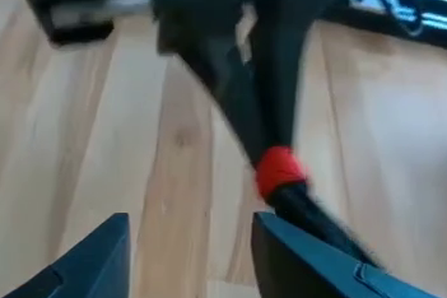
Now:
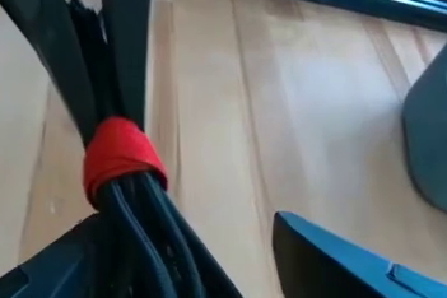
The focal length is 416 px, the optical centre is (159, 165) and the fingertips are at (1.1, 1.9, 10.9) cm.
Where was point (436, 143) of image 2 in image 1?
out of view
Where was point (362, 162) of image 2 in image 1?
out of view
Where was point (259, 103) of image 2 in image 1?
[345, 129]
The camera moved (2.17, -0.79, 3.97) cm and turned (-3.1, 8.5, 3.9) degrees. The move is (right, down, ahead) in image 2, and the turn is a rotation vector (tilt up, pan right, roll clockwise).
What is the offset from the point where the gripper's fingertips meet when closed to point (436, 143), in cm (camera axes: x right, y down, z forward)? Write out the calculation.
Match in image 1: out of view, so can't triangulate
Depth ≈ 27.8 cm
Right of the camera ≈ 18.7 cm
Down from the camera ≈ -1.5 cm
Offset = (right, down, depth) - fingertips = (18.7, -1.5, 27.8) - (1.1, 1.9, 10.9) = (17.6, -3.4, 16.9) cm
Would closing now pinch that exact spot? no
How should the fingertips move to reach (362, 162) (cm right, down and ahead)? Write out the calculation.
Match in image 1: out of view, so can't triangulate
Depth ≈ 29.6 cm
Right of the camera = (x - centre x) * depth / focal length = (362 - 159) * 29.6 / 416 = 14.4 cm
Down from the camera = (y - centre y) * depth / focal length = (162 - 165) * 29.6 / 416 = -0.2 cm
Offset = (right, down, depth) - fingertips = (14.4, -0.2, 29.6) - (1.1, 1.9, 10.9) = (13.3, -2.1, 18.7) cm
Would closing now pinch that exact spot? no
